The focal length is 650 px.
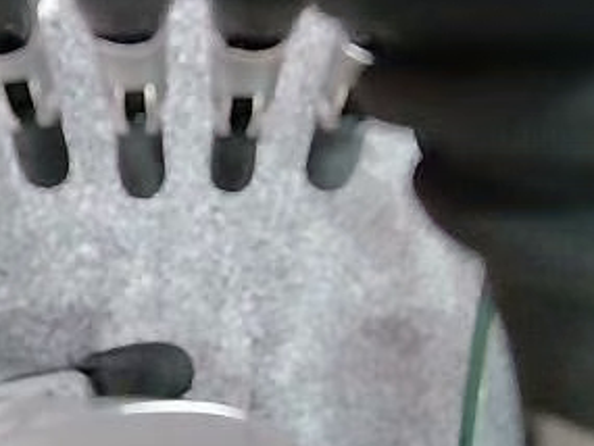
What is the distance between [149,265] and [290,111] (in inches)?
8.52

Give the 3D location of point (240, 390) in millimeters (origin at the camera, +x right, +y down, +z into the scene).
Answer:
(-55, 169, 641)

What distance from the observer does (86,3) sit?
8.8 cm

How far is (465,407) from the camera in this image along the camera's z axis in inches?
27.71

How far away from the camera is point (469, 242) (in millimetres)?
75

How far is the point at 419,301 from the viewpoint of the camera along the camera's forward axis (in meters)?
0.716

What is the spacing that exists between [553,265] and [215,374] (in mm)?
595

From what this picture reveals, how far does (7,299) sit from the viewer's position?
0.591 metres

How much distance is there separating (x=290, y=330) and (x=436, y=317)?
6.27 inches

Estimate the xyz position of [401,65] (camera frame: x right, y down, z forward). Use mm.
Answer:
(10, -15, 70)

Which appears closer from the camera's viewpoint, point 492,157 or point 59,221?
point 492,157

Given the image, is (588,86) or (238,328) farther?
(238,328)

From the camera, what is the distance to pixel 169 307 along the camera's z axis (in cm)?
63.6

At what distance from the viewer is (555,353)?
0.081 meters

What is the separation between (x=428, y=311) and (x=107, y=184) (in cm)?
35.8

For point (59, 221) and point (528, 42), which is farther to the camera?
point (59, 221)

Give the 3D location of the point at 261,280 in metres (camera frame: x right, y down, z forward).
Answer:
(-0.036, 0.059, 0.668)

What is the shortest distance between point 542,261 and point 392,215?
657 mm

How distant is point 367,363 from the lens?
27.03 inches

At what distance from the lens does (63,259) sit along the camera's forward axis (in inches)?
24.16
